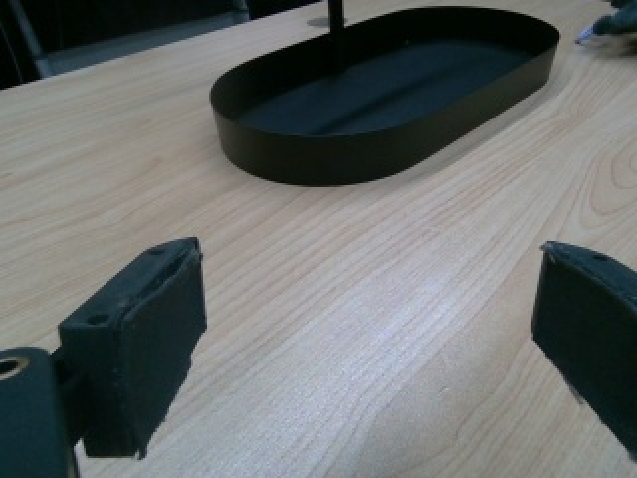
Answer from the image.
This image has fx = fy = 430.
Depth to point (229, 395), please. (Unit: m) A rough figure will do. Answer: 0.15 m
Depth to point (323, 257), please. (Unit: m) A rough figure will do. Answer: 0.20 m
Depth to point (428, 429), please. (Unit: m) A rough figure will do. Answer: 0.13 m
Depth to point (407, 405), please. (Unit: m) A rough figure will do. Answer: 0.14 m
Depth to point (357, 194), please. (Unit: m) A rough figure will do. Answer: 0.23 m
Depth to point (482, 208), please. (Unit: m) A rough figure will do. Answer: 0.22 m
